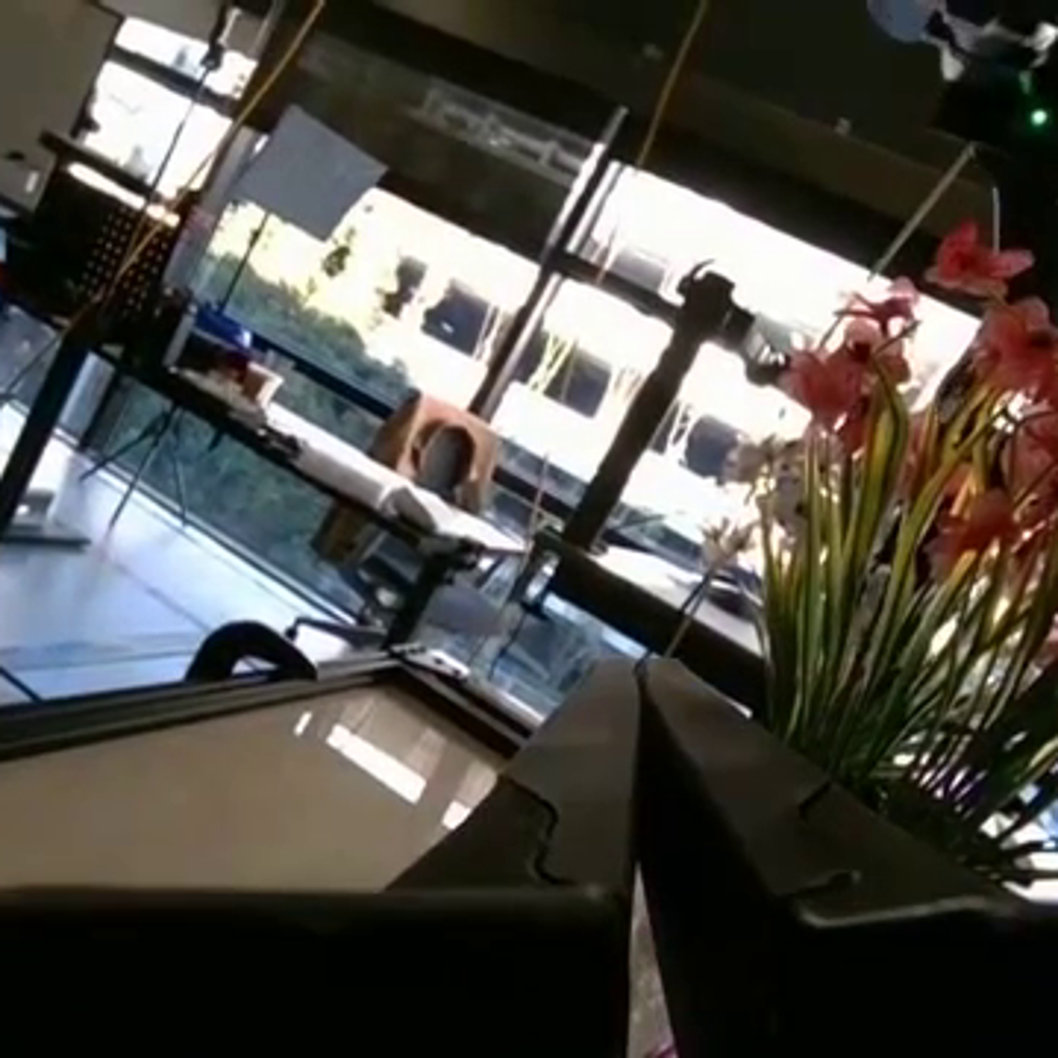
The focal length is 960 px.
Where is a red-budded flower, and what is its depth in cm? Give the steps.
Location: (974, 268)
Opposite edges: (942, 247), (1006, 282)
Size in pixels = √((1006 - 942)² + (282 - 247)²) = 73 px
True size ≈ 2.5 cm
Depth = focal length · true size / size in pixels = 960 · 2.5 / 73 = 32.9 cm
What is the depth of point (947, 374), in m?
0.314
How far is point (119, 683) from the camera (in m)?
2.435
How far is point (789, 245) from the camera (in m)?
3.350
